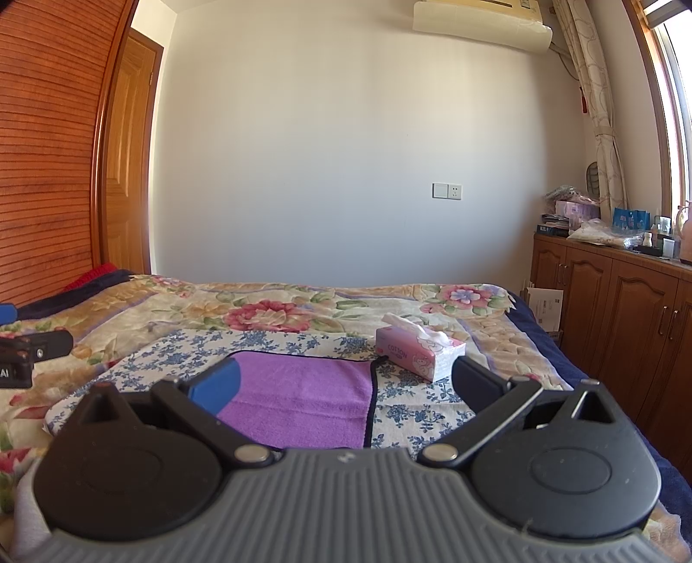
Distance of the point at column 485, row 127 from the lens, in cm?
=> 159.8 centimeters
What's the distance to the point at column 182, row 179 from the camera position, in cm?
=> 181.5 centimeters
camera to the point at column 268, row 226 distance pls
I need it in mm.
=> 1846 millimeters
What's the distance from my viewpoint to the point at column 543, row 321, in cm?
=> 144.0 centimeters
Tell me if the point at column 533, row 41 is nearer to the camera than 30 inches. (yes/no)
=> no
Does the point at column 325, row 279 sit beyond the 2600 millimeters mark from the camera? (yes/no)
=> no
